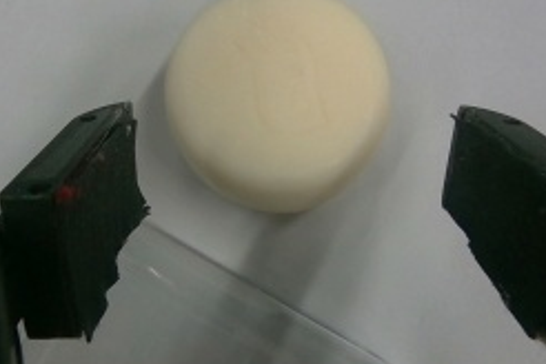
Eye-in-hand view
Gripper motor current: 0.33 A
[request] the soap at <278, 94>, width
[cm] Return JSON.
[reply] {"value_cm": 6.4}
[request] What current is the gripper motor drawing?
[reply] The gripper motor is drawing 0.33 A.
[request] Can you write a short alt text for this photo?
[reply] A smooth object sits on a pale surface between two dark, worn gripper fingers, with a clear plastic-like sheet below it.
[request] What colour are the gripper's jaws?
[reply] They are a very dark colour, close to black with a greenish tint.
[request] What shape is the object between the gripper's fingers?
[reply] It is round, like a thick disc with softly rounded edges.
